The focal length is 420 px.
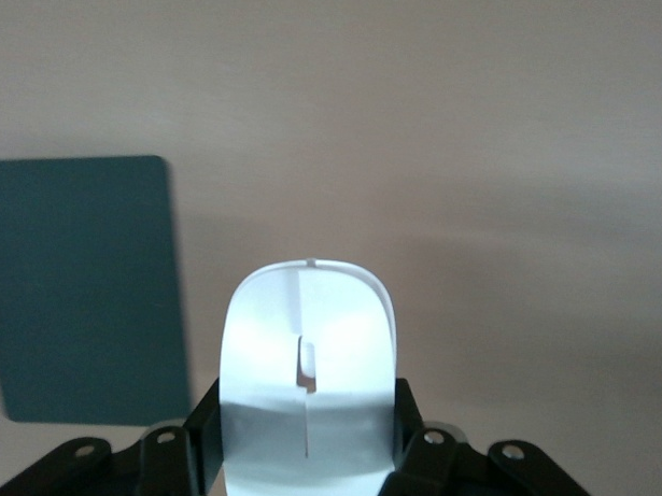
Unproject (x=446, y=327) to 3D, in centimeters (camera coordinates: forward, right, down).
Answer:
(28.7, 8.0, 5.5)

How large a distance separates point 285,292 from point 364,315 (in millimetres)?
25

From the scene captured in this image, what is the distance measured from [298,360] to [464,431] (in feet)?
0.74

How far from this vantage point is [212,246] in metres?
0.29

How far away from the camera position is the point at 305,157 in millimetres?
274

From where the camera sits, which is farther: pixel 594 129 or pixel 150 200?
pixel 150 200

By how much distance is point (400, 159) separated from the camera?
26.9 cm

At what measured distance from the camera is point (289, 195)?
0.28 meters

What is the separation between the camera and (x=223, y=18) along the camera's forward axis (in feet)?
0.86

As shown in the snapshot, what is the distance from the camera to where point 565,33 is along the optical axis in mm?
246

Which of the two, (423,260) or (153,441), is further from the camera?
(423,260)

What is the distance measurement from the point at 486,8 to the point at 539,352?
225mm

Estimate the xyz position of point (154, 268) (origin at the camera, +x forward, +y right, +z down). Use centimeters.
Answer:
(29.6, -12.5, 1.5)

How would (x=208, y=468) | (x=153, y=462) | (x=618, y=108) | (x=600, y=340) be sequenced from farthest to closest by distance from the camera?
(x=600, y=340), (x=618, y=108), (x=208, y=468), (x=153, y=462)

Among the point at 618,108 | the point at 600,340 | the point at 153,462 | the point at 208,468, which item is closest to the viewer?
the point at 153,462

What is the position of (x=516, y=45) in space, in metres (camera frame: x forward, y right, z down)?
(0.250, 0.112, -0.122)

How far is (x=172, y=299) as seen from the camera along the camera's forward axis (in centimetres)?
30.0

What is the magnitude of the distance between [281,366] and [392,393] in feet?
0.12

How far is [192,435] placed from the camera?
4.71 inches

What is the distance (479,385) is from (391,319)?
196mm

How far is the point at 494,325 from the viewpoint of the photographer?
284mm

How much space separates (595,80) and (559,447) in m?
0.25
